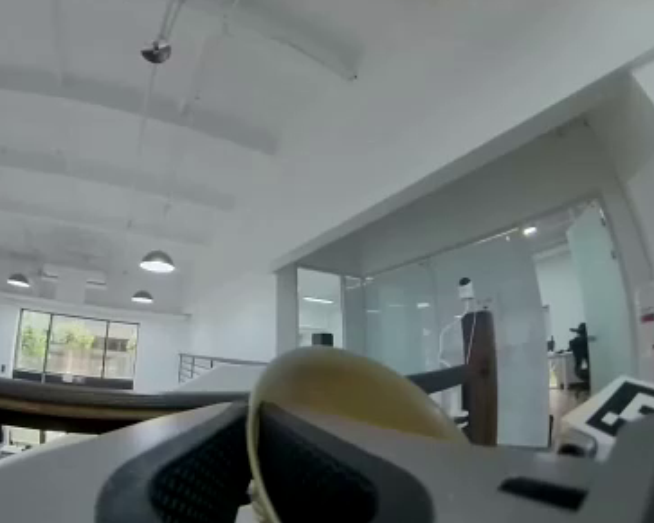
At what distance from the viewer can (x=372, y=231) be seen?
4.266 metres

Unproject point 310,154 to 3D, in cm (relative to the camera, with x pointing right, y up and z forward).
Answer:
(-15.1, 123.3, 305.3)

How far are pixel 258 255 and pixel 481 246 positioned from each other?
2.978 metres

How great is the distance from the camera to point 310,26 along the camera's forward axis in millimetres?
2087

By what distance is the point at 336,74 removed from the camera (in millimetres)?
2566

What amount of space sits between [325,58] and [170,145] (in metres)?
2.326

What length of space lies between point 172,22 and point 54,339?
6917mm

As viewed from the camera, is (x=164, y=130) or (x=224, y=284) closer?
(x=164, y=130)

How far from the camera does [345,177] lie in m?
2.555

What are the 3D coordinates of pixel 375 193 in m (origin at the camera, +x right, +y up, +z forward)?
(0.399, 0.540, 2.223)

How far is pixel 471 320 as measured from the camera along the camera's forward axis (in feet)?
5.091

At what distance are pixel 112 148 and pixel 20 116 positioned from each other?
1379 mm

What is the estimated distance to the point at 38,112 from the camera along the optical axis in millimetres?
1928

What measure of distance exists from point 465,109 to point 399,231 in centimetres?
253.8

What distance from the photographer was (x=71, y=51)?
1.565 meters

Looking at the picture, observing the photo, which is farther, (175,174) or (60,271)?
(60,271)

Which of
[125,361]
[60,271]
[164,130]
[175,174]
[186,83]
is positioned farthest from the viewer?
[125,361]

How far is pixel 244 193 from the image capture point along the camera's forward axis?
447.1cm

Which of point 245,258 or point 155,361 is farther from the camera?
point 155,361

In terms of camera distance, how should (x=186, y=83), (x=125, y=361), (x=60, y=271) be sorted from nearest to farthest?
(x=186, y=83) → (x=60, y=271) → (x=125, y=361)

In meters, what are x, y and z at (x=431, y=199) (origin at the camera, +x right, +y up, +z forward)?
(1.375, 0.799, 3.584)

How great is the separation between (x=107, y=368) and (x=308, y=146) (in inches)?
252.00

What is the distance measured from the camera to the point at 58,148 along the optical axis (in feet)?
8.368
